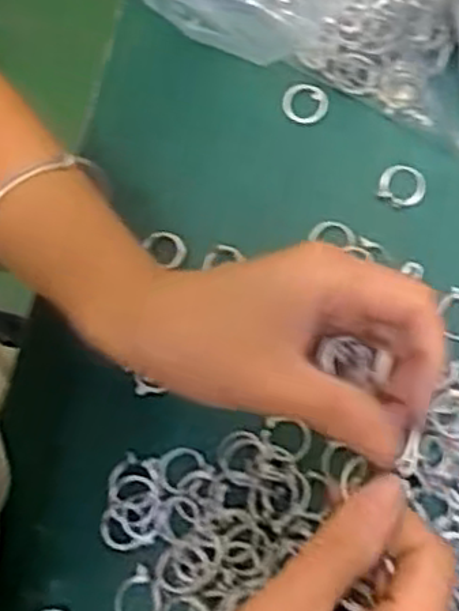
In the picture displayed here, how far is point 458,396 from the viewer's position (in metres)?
0.412

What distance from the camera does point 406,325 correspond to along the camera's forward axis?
0.954 feet

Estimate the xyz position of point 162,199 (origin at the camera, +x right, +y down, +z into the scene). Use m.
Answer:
(-0.035, -0.058, 0.458)

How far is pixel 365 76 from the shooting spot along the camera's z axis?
1.457 ft

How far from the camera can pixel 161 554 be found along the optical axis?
1.363ft

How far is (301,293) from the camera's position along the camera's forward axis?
28.9 centimetres

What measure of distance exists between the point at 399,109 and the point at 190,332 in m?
0.211

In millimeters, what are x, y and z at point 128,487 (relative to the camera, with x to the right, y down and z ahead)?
(-45, 81, 424)

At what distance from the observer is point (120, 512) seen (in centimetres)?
42.2

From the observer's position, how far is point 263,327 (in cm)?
29.0

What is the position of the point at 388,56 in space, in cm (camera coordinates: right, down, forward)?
(8.6, -13.5, 43.9)

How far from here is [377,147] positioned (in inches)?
17.41

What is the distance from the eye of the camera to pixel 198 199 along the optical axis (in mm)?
457
